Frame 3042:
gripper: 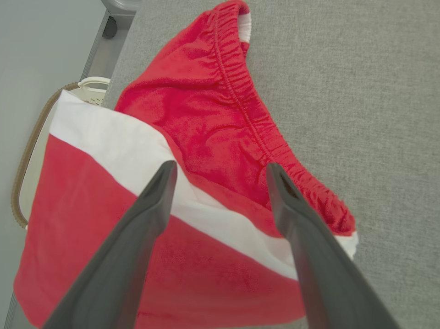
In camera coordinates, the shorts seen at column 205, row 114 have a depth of 15.7 cm.
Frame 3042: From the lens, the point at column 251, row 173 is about 14.8 cm away.
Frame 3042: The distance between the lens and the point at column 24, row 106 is 40.7 cm.
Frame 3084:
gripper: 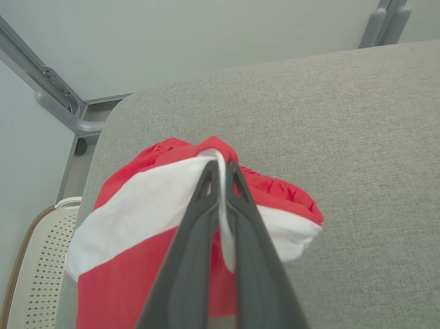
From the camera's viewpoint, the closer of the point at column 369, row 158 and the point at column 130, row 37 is the point at column 369, row 158.
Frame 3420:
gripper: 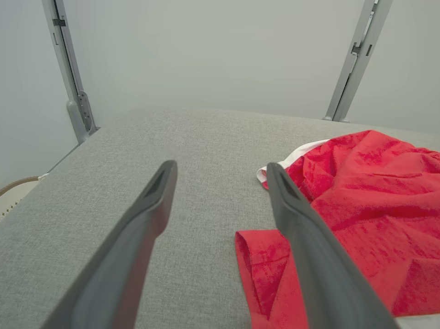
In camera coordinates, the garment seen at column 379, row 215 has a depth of 21.3 cm.
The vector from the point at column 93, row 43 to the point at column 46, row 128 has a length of 34.7 cm.
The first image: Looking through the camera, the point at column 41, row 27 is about 41.0 cm away.
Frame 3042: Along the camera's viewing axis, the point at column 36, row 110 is 43.1 cm out.
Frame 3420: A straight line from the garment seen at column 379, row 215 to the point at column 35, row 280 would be 32.3 cm long.
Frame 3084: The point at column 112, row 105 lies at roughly 80.3 cm from the camera.
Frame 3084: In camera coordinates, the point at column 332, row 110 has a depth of 26.9 cm.
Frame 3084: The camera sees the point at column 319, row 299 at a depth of 18.5 cm.
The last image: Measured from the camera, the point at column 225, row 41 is 73.9 cm away.
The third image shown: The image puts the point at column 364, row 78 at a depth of 76.7 cm.
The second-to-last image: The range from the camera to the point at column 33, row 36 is 56.5 cm.
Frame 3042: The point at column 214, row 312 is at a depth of 11.2 cm.
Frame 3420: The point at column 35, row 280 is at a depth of 19.5 cm.
